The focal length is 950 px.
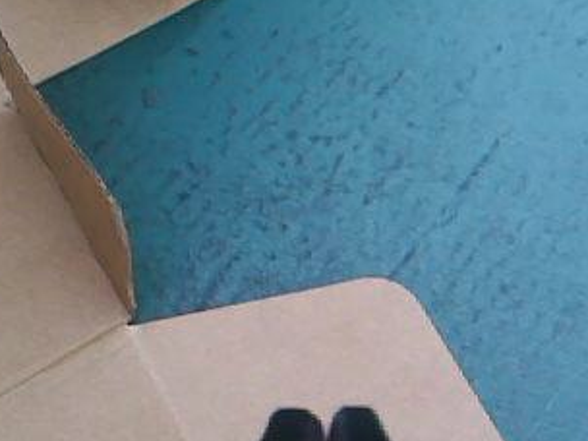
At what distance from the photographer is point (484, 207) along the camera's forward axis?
363mm

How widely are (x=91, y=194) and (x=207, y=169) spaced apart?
7.7 centimetres

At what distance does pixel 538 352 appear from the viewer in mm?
353

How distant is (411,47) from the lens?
37.5 cm

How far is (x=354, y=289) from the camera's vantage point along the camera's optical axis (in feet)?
1.166

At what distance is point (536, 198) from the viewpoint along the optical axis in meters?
0.364

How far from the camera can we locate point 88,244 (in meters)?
0.357

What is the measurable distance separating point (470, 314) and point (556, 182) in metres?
0.061

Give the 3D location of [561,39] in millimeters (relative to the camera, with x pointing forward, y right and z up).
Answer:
(377, 106, 71)

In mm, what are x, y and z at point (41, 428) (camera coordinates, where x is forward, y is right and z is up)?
(343, -90, -74)

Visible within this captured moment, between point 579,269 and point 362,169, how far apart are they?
9.0 cm

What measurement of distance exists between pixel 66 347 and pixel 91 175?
99 millimetres

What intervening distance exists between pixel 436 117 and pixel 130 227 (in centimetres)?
12.5

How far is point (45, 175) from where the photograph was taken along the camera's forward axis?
36.3 centimetres

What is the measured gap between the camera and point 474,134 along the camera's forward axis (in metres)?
0.369

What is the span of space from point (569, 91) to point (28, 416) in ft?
0.779

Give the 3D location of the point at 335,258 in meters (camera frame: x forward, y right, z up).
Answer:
(0.359, 0.016, -0.014)

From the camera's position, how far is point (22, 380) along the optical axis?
0.347 metres
